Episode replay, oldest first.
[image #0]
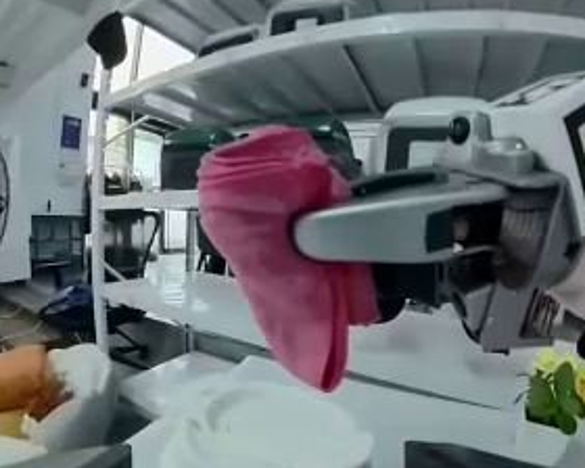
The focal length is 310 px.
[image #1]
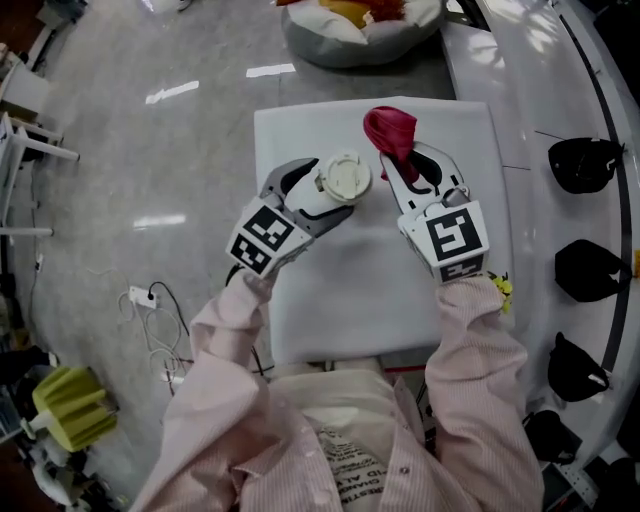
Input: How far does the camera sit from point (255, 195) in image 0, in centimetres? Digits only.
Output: 14.9
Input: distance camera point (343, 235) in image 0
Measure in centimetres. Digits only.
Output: 15.1
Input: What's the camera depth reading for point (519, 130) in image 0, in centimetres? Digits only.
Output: 15.2
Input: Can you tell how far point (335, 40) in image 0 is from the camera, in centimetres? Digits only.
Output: 76.1
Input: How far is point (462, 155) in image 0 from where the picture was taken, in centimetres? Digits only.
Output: 18.1
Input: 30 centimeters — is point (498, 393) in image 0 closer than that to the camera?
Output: nope
